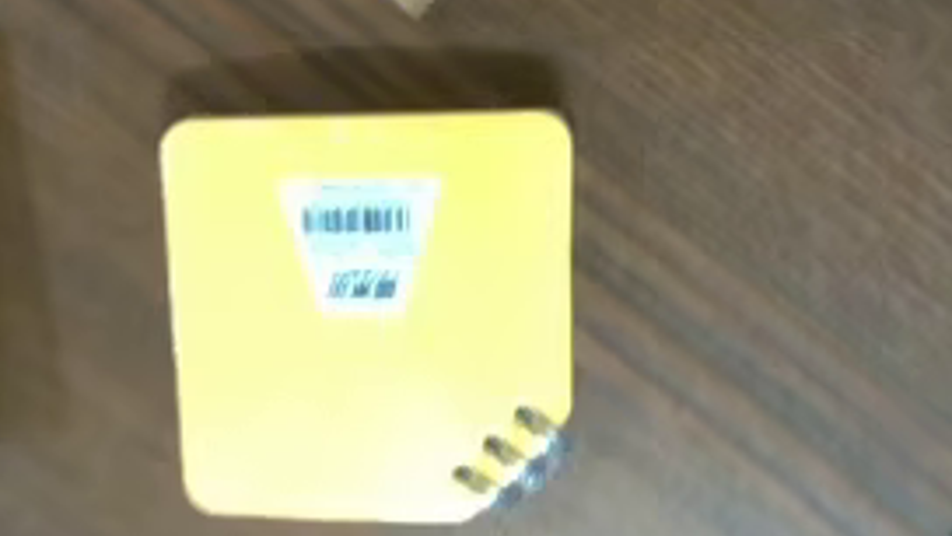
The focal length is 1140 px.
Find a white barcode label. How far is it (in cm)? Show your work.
Location: (358, 222)
Edge pixels: (358, 180), (358, 313)
Apparent size = 313 - 180 = 133 px
Physical size ≈ 2.6 cm
Depth = focal length · physical size / apparent size = 1140 · 2.6 / 133 = 22.3 cm
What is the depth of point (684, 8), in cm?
22.0
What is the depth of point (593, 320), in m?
0.23
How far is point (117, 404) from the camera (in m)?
0.25
